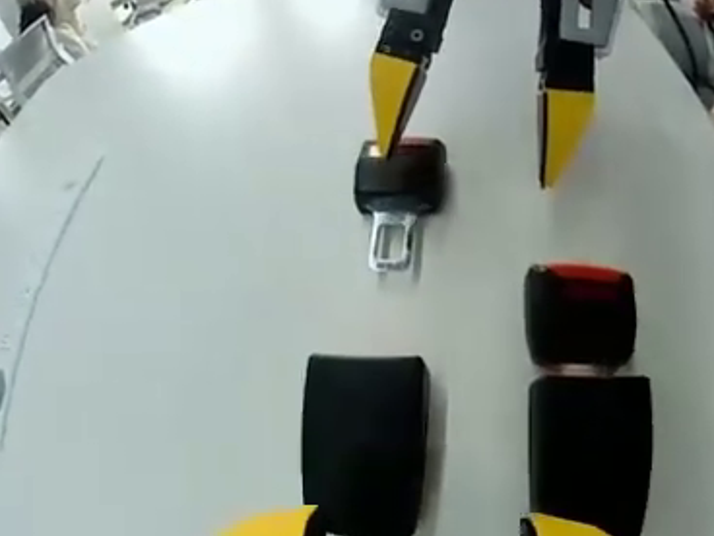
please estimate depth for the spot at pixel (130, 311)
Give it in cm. 23.9 cm
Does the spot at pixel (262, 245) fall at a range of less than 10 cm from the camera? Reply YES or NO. NO
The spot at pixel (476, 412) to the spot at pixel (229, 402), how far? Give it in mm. 121 mm
